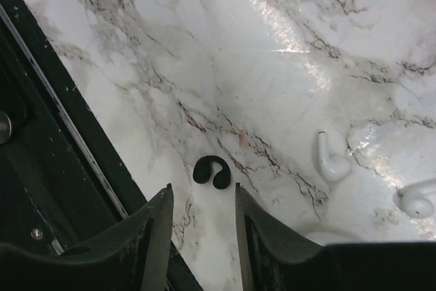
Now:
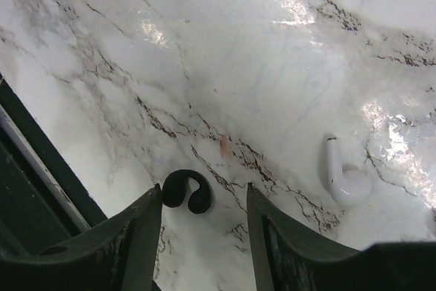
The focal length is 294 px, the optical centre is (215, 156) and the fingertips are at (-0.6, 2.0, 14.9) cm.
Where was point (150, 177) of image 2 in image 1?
[183, 162]
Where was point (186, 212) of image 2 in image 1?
[211, 188]
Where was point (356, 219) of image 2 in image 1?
[340, 196]
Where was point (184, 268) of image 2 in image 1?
[204, 240]
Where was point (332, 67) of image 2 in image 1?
[321, 83]
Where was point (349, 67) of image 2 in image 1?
[333, 83]
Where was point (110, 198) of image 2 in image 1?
[149, 180]
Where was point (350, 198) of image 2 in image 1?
[336, 179]
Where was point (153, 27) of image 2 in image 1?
[194, 52]
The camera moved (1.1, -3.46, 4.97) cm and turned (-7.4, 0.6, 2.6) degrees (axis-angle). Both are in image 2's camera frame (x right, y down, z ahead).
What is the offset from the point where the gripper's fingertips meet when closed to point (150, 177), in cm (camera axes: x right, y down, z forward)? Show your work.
Match in image 1: (183, 162)
Lens distortion: small
With the camera's turn undone = (183, 162) rotated by (7.4, -0.6, -2.6) degrees = (179, 125)
Shift in y = 125 − 177 = -52 px
Pixels from centre = 125 − 156 = -31 px
Depth = (focal length × move down − pixels from centre × move ahead) ÷ shift = (294 × (-3.46) − (-31) × 4.97) ÷ (-52) = (-1017.24 − (-154.07)) ÷ (-52) = -863.17 ÷ (-52) = 16.6 cm
Right of the camera = (x − centre x) × depth ÷ focal length = (150 − 215) × 16.6 ÷ 294 = -3.7 cm
Down from the camera = (y − centre y) × depth ÷ focal length = (177 − 156) × 16.6 ÷ 294 = 1.2 cm
From the fingertips = (right, down, depth) − fingertips = (-3.7, 1.2, 16.6) − (-0.6, 2.0, 14.9) = (-3.1, -0.8, 1.7) cm
Between the fingers? no
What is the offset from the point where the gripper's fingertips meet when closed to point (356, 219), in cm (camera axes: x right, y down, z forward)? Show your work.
Match in image 1: (340, 196)
Lens distortion: small
With the camera's turn undone = (340, 196) rotated by (7.4, -0.6, -2.6) degrees = (336, 152)
Shift in y = 152 − 219 = -67 px
Pixels from centre = 152 − 156 = -4 px
Depth = (focal length × move down − pixels from centre × move ahead) ÷ shift = (294 × (-3.46) − (-4) × 4.97) ÷ (-67) = (-1017.24 − (-19.88)) ÷ (-67) = -997.36 ÷ (-67) = 14.9 cm
Right of the camera = (x − centre x) × depth ÷ focal length = (356 − 215) × 14.9 ÷ 294 = 7.1 cm
Down from the camera = (y − centre y) × depth ÷ focal length = (219 − 156) × 14.9 ÷ 294 = 3.2 cm
From the fingertips = (right, down, depth) − fingertips = (7.1, 3.2, 14.9) − (-0.6, 2.0, 14.9) = (7.7, 1.2, 0.0) cm
Between the fingers? no
